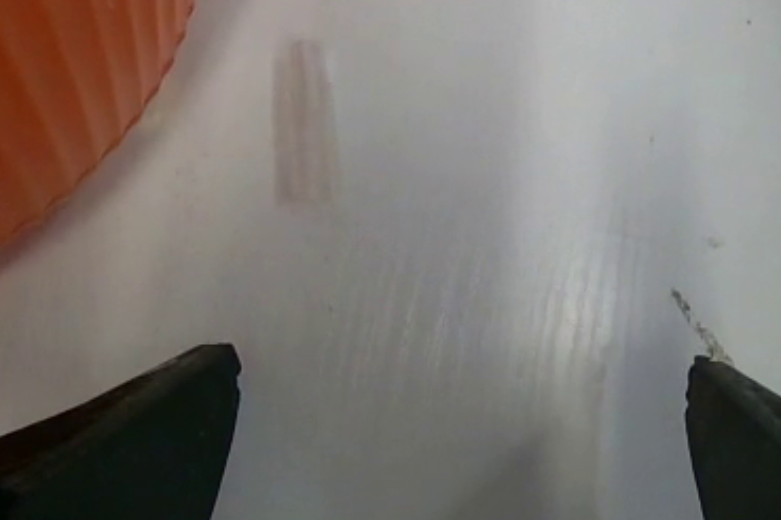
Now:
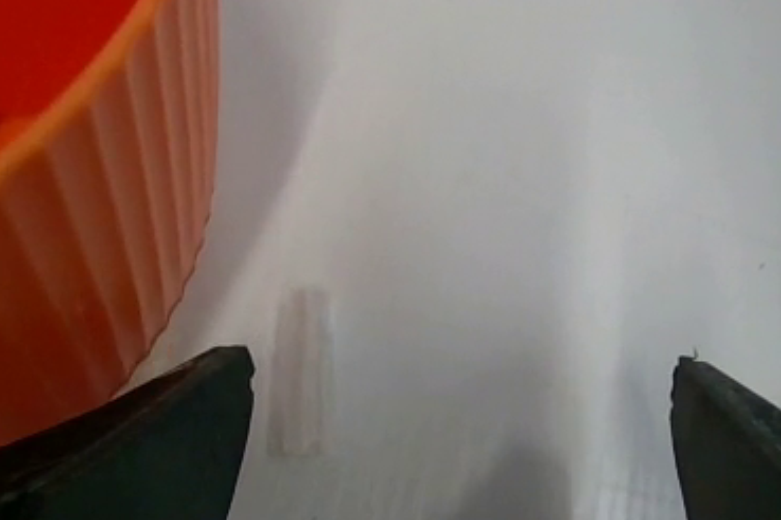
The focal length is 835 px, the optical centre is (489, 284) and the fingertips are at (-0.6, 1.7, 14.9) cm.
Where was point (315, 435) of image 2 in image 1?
[323, 183]
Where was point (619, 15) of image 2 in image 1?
out of view
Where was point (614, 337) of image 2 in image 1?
[600, 93]
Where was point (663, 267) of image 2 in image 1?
[647, 26]
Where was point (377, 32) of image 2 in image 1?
out of view
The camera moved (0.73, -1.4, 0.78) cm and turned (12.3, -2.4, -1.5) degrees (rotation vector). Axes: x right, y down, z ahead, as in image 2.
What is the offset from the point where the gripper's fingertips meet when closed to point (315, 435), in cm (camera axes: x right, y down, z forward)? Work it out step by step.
Match in image 1: (323, 183)
Lens distortion: small
With the camera's turn undone = (323, 183) rotated by (-12.3, 2.4, 1.5) degrees = (360, 359)
Shift in y = 359 - 435 = -76 px
Pixels from centre = 359 - 284 = 75 px
Depth = (focal length * move down - pixels from centre * move ahead) / shift = (835 * (-1.4) - 75 * 0.78) / (-76) = (-1169 - 58.5) / (-76) = -1227.5 / (-76) = 16.2 cm
Right of the camera = (x - centre x) * depth / focal length = (315 - 489) * 16.2 / 835 = -3.4 cm
Down from the camera = (y - centre y) * depth / focal length = (435 - 284) * 16.2 / 835 = 2.9 cm
Offset = (right, down, depth) - fingertips = (-3.4, 2.9, 16.2) - (-0.6, 1.7, 14.9) = (-2.8, 1.2, 1.3) cm
Between the fingers? maybe
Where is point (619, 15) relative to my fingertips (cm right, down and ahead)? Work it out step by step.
Match in image 1: out of view, so can't triangulate
Estimated depth: about 23.6 cm
Right of the camera = (x - centre x) * depth / focal length = (619 - 489) * 23.6 / 835 = 3.7 cm
Down from the camera = (y - centre y) * depth / focal length = (15 - 284) * 23.6 / 835 = -7.6 cm
Offset = (right, down, depth) - fingertips = (3.7, -7.6, 23.6) - (-0.6, 1.7, 14.9) = (4.3, -9.3, 8.7) cm
Between the fingers? no
